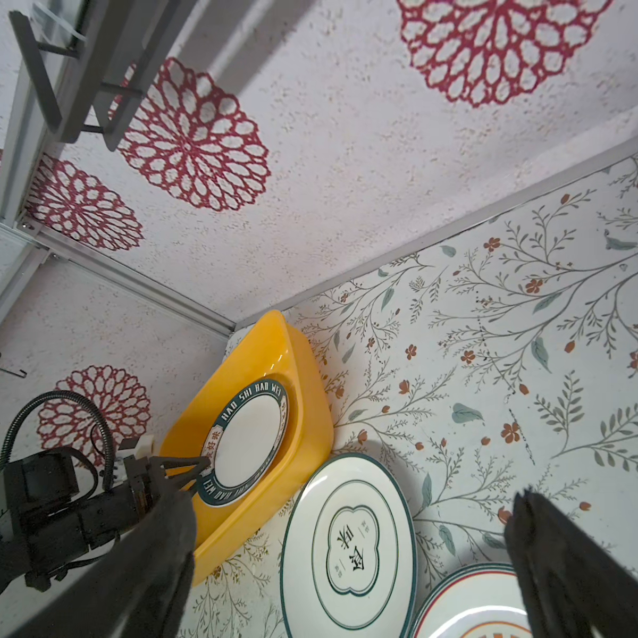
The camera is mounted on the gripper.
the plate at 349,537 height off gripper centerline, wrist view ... 0.27 meters down.
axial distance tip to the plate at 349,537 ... 0.17 meters.
